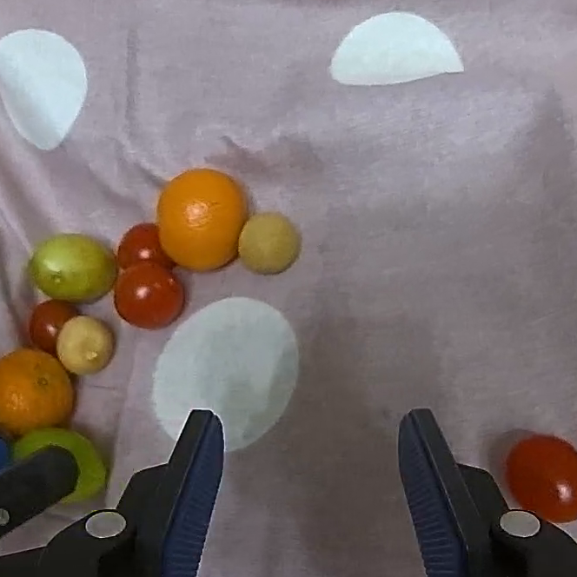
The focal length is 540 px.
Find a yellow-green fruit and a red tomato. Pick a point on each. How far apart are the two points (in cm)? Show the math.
Yellow-green fruit: pixel (268, 244), depth ≈ 22.2 cm
Red tomato: pixel (547, 476), depth ≈ 13.7 cm
Offset in the image plane ≈ 11.2 cm
Depth offset = 22.2 - 13.7 = 8.5 cm
Total distance = √(offset in the image plane² + depth offset²) = √(11.2² + 8.5²) = 14.1 cm
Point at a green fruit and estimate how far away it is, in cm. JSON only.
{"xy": [75, 268], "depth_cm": 23.9}
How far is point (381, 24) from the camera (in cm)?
25.8
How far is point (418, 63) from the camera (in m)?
0.253
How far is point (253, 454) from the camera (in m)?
0.191
